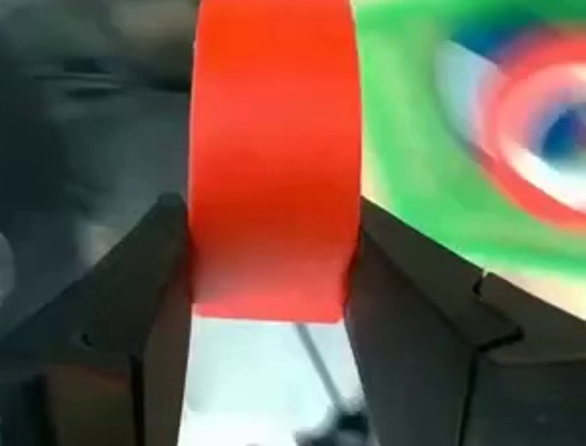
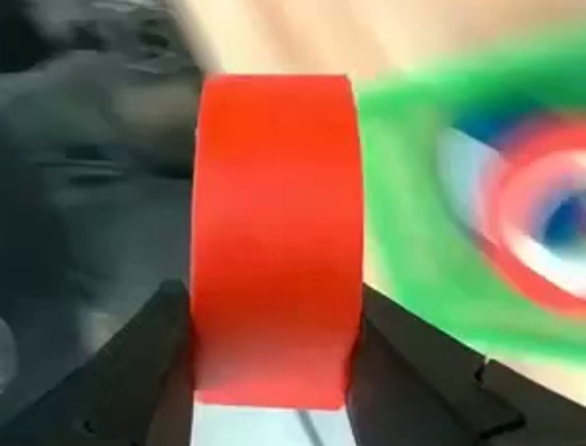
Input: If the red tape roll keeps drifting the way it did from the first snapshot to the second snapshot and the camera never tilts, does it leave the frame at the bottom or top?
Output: Bottom.
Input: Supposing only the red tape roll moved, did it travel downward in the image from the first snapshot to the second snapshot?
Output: Yes.
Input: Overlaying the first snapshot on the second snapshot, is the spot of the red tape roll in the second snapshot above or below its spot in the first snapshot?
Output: Below.
